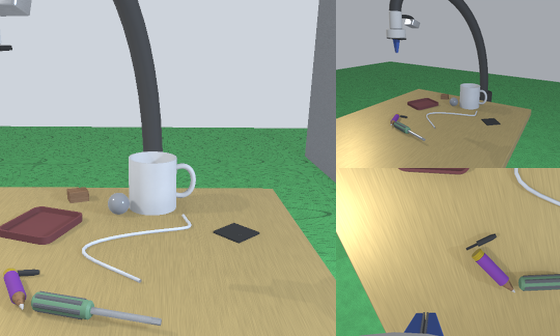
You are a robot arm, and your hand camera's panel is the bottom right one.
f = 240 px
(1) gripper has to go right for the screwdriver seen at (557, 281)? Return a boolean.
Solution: true
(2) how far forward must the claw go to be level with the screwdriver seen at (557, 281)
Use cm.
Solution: About 22.0 cm along the axis.
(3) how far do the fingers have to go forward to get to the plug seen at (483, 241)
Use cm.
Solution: About 23.6 cm along the axis.
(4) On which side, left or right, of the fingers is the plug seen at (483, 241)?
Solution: For the plug seen at (483, 241), it's right.
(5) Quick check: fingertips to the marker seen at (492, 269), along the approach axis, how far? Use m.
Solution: 0.225 m.
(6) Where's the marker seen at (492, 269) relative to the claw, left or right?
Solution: Should be right.
